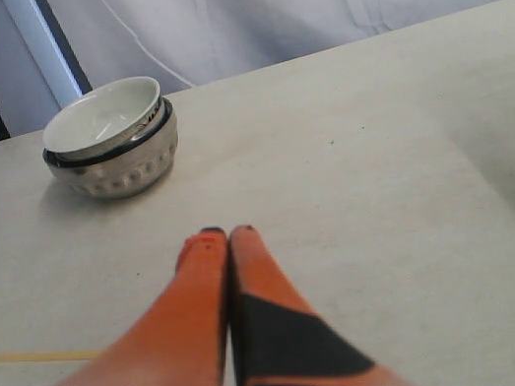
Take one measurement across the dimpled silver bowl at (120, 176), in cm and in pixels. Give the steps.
Actual size ≈ 11.9 cm
Edge pixels: (66, 182), (177, 135)
Size in pixels = √((177 − 66)² + (182 − 135)²) = 121 px
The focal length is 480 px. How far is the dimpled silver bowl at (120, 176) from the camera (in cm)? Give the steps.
Distance = focal length × actual size / size in pixels = 480 × 11.9 / 121 = 47.2 cm
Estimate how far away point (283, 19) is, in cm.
72.0
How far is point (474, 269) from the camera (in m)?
0.32
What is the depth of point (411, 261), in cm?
33.9
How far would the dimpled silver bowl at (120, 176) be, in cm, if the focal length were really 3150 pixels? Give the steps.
Distance = focal length × actual size / size in pixels = 3150 × 11.9 / 121 = 309.8 cm
